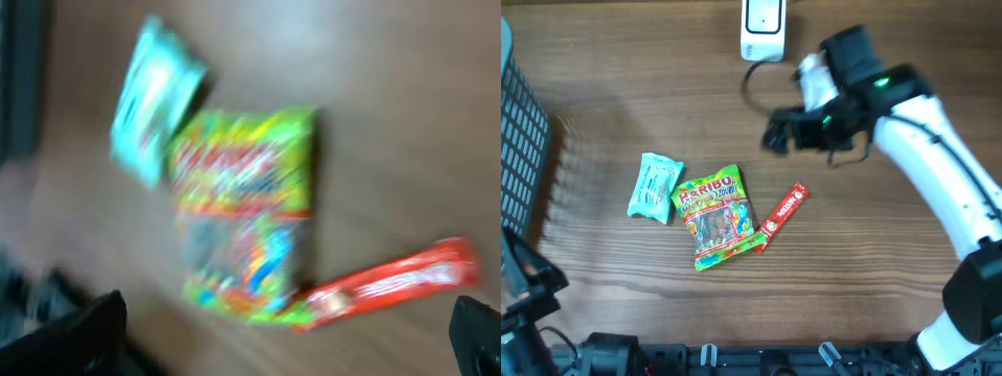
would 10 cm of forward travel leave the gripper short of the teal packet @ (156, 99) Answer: yes
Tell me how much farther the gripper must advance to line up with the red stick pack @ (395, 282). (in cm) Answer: 11.2 cm
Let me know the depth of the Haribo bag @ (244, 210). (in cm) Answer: 26.4 cm
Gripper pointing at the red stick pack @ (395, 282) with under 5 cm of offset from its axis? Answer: no
